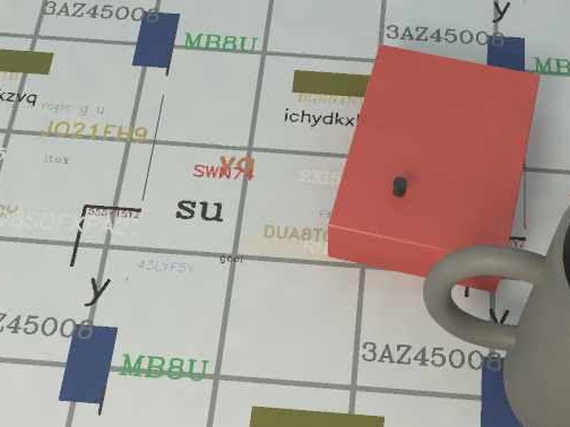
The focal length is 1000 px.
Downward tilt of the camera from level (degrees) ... 60
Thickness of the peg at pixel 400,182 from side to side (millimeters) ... 5
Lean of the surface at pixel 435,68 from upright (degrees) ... 90
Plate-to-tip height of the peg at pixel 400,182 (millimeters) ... 7
